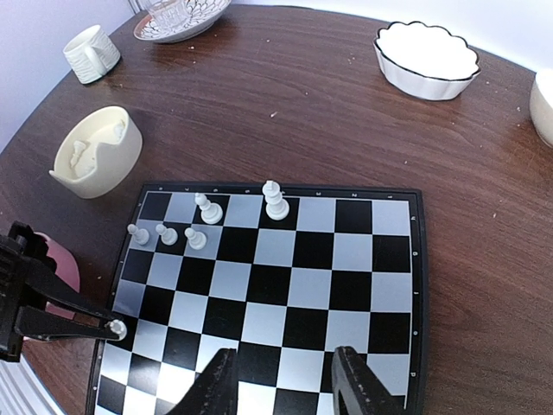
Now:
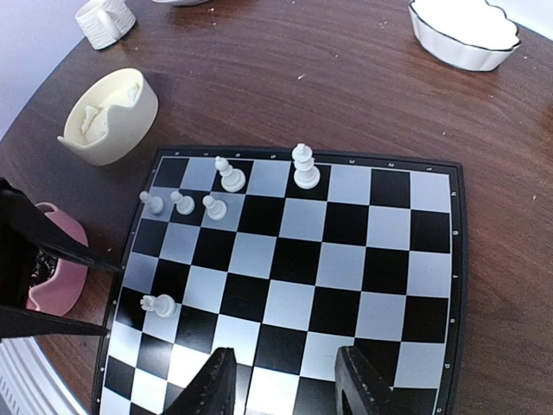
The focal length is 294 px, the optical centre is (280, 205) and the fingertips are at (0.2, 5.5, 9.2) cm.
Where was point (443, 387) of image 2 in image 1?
[411, 394]
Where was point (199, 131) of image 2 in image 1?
[180, 168]
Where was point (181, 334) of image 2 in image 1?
[168, 353]
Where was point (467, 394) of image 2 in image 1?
[435, 400]
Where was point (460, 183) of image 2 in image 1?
[420, 208]
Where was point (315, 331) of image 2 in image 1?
[289, 347]
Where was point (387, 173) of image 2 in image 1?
[351, 203]
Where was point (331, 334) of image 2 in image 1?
[303, 349]
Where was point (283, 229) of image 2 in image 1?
[257, 256]
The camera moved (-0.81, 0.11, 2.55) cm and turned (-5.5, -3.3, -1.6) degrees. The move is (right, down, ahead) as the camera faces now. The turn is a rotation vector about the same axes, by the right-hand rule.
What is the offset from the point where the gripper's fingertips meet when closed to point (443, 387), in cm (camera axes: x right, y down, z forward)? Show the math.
Match in image 1: (411, 394)
Lens distortion: too large to triangulate
Estimated depth ≈ 14.8 cm
Right of the camera ≈ 10.8 cm
Down from the camera ≈ 12.1 cm
Offset = (right, down, depth) − fingertips = (10.8, 12.1, 14.8) − (0.2, 5.5, 9.2) = (10.6, 6.6, 5.6) cm
Would the fingertips close on that exact spot? no
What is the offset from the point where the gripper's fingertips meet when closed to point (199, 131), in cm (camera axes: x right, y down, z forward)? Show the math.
Match in image 1: (180, 168)
Lens distortion: small
With the camera's turn undone = (180, 168) rotated by (5.5, 3.3, 1.6) degrees = (198, 137)
Shift in y = 137 − 131 = 6 px, too small to triangulate
Estimated depth ≈ 29.1 cm
Right of the camera ≈ -8.5 cm
Down from the camera ≈ -7.6 cm
Offset = (right, down, depth) − fingertips = (-8.5, -7.6, 29.1) − (0.2, 5.5, 9.2) = (-8.7, -13.1, 19.9) cm
Would the fingertips close on that exact spot? no
